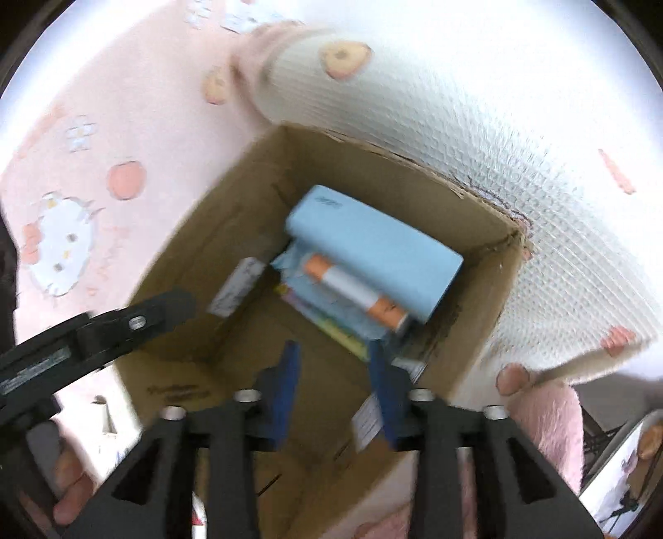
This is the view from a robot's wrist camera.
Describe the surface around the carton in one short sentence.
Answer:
It is covered with pale pink and white printed fabric.
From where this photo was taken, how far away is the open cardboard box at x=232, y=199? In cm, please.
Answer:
roughly 20.6 centimetres
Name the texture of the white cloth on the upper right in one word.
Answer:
Waffle
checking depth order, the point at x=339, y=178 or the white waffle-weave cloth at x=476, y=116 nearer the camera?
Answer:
the white waffle-weave cloth at x=476, y=116
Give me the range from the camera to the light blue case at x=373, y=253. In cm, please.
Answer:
roughly 18.8 centimetres
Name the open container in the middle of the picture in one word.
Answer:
Box
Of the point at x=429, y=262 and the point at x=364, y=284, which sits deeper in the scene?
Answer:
the point at x=364, y=284
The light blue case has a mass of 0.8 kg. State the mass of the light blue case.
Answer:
The light blue case has a mass of 0.8 kg.
